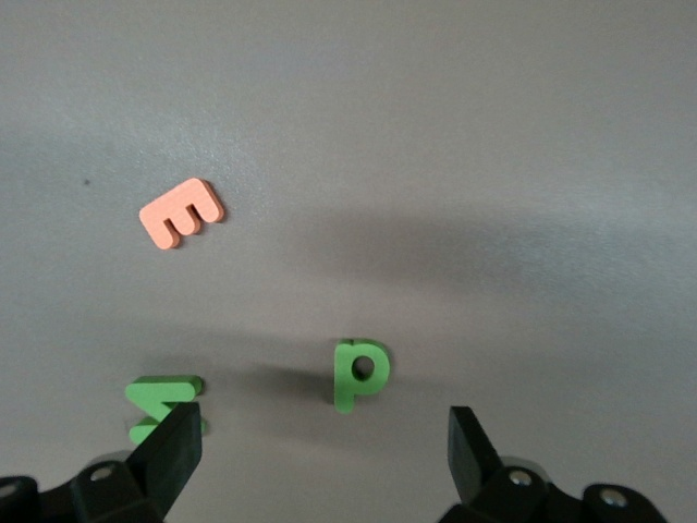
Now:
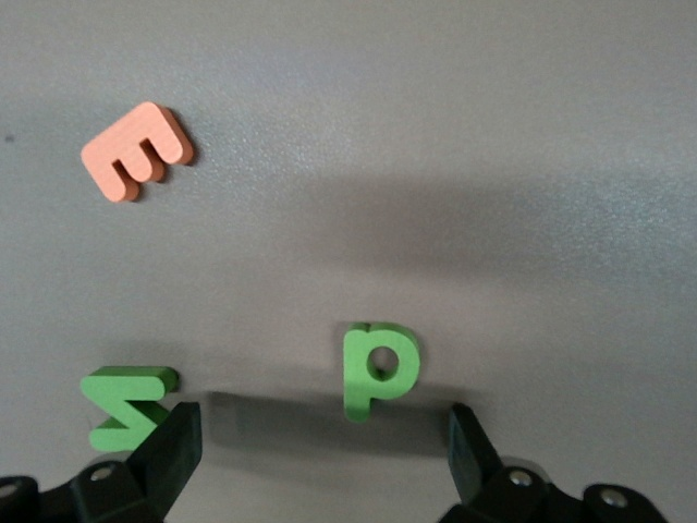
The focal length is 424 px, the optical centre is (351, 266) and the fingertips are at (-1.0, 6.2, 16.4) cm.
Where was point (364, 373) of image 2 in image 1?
[349, 375]
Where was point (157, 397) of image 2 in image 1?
[188, 399]
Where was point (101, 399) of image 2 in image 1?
[142, 401]
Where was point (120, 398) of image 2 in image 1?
[158, 400]
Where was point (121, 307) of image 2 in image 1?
[159, 329]
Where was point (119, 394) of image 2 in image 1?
[157, 398]
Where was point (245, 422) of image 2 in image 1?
[257, 417]
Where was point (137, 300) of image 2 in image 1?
[173, 323]
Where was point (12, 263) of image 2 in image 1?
[70, 294]
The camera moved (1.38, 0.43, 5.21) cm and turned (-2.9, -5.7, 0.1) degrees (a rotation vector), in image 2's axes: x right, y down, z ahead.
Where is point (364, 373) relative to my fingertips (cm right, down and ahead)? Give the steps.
Match in image 1: (349, 375)
Lens distortion: small
Without the rotation = (349, 375) rotated by (2.9, 5.7, -0.1) degrees = (391, 353)
Disparity in x = 391 - 364 = 27 px
Pixels from centre = 391 - 351 = 40 px
Depth = (focal length × move right - pixels from centre × move ahead) / disparity = (424 × 1.38 - 40 × 5.21) / 27 = (585.12 - 208.4) / 27 = 376.72 / 27 = 14.0 cm
Right of the camera = (x - centre x) × depth / focal length = (364 - 351) × 14.0 / 424 = 0.4 cm
Down from the camera = (y - centre y) × depth / focal length = (373 - 266) × 14.0 / 424 = 3.5 cm
Offset = (right, down, depth) - fingertips = (0.4, 3.5, 14.0) - (-1.0, 6.2, 16.4) = (1.4, -2.7, -2.4) cm
Between the fingers? no
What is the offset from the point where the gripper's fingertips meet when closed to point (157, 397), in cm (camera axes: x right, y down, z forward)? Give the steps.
Match in image 1: (188, 399)
Lens distortion: small
Without the rotation = (188, 399) rotated by (2.9, 5.7, -0.1) degrees = (237, 372)
Disparity in x = 237 - 157 = 80 px
Pixels from centre = 237 - 351 = -114 px
Depth = (focal length × move right - pixels from centre × move ahead) / disparity = (424 × 1.38 - (-114) × 5.21) / 80 = (585.12 - (-593.94)) / 80 = 1179.06 / 80 = 14.7 cm
Right of the camera = (x - centre x) × depth / focal length = (157 - 351) × 14.7 / 424 = -6.7 cm
Down from the camera = (y - centre y) × depth / focal length = (397 - 266) × 14.7 / 424 = 4.5 cm
Offset = (right, down, depth) - fingertips = (-6.7, 4.5, 14.7) - (-1.0, 6.2, 16.4) = (-5.7, -1.7, -1.7) cm
Between the fingers? no
